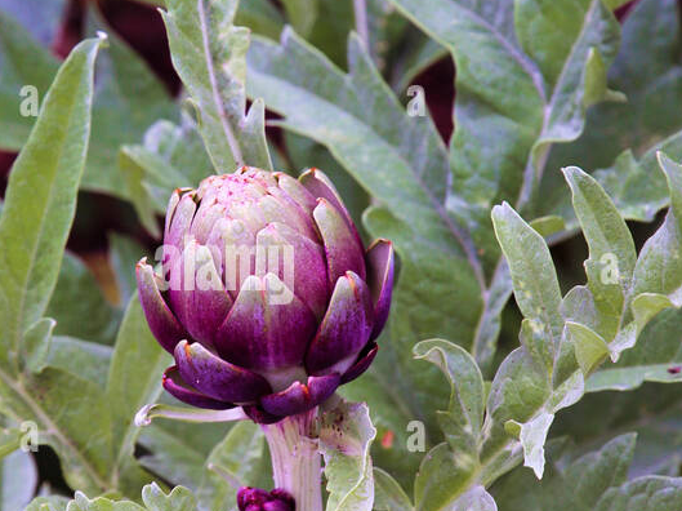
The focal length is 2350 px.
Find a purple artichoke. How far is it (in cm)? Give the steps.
Location: (264, 293)
Endpoints: (262, 422), (267, 170)
Apparent span = √((267 - 262)² + (422 - 170)²) = 252 px
Real span ≈ 7.7 cm
Distance from the camera = focal length · real span / apparent span = 2350 · 7.7 / 252 = 71.8 cm
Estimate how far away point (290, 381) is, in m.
0.737
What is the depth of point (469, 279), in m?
0.850
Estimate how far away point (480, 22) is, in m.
0.871
